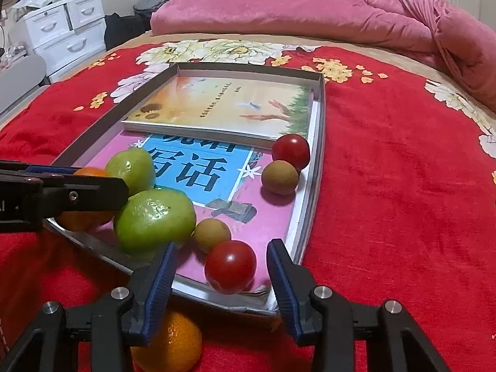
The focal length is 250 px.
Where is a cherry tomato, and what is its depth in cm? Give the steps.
Pixel: (231, 262)
Opposite edges: (204, 267), (255, 267)
Apparent span = 255 - 204 = 51 px
Physical span ≈ 2.7 cm
Distance = focal length · physical span / apparent span = 250 · 2.7 / 51 = 13.2 cm
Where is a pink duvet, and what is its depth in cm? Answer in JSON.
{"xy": [391, 28], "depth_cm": 44.3}
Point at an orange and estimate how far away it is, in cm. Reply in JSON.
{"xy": [174, 350], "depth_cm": 9.7}
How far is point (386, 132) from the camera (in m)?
0.217
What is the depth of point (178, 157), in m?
0.225
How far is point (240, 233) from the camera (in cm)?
16.5
